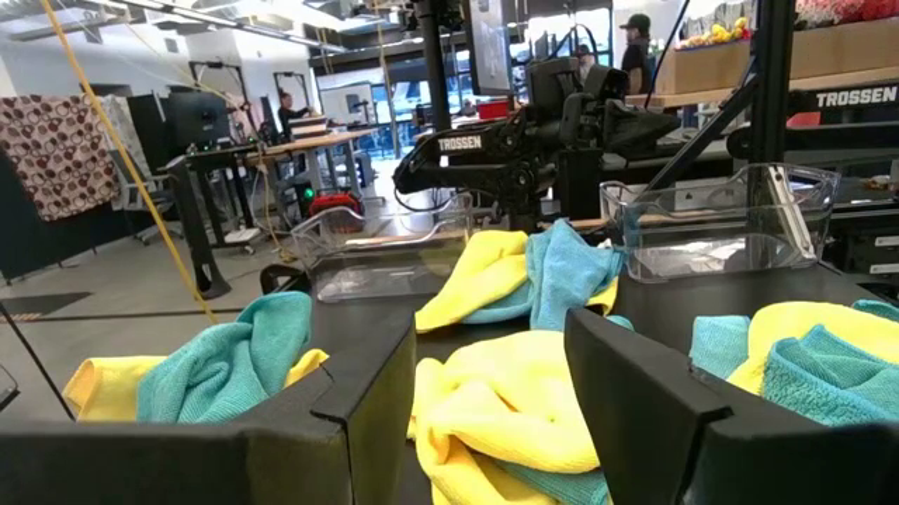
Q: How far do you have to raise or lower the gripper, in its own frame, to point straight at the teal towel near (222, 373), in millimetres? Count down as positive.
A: 140
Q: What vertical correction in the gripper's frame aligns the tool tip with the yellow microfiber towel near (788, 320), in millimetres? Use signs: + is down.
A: 104
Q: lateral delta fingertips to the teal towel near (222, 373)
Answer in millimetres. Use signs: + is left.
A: 182
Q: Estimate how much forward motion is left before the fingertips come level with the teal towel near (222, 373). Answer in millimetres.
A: 188
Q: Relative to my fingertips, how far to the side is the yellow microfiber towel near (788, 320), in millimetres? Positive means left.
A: -240
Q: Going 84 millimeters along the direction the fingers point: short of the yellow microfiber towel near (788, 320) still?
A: yep
